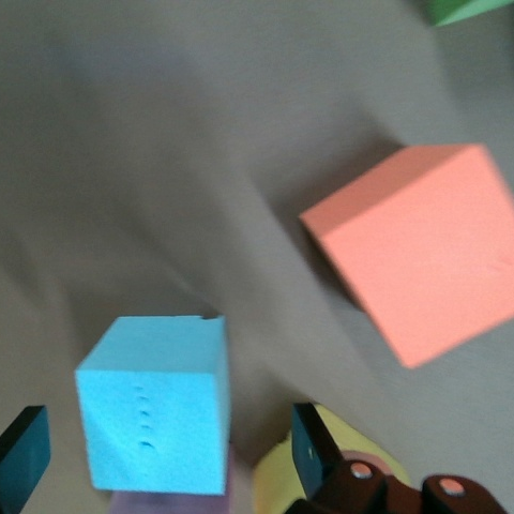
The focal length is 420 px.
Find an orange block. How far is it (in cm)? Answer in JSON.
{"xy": [427, 238], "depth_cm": 14.2}
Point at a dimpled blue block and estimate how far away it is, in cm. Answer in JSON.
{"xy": [154, 377], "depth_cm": 16.3}
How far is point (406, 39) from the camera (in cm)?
18.1
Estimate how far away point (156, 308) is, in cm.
22.2
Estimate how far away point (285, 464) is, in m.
0.213
